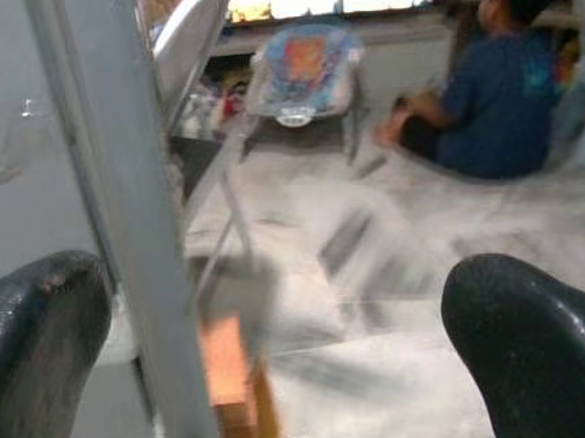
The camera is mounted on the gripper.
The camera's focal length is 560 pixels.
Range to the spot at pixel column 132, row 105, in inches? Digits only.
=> 10.0
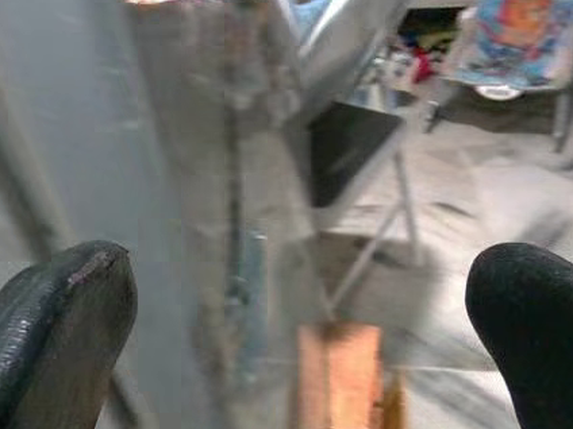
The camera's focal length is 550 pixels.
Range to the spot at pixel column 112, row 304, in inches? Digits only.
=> 3.6
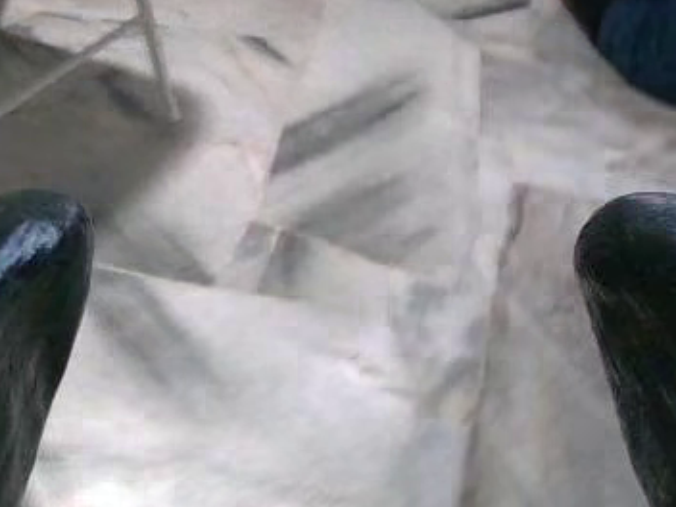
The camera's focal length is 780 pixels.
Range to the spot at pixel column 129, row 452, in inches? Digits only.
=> 33.7
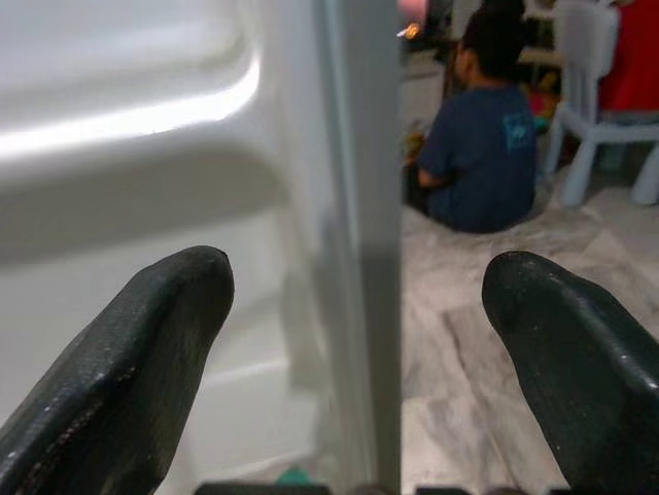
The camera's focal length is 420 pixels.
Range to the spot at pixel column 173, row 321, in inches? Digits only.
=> 2.8
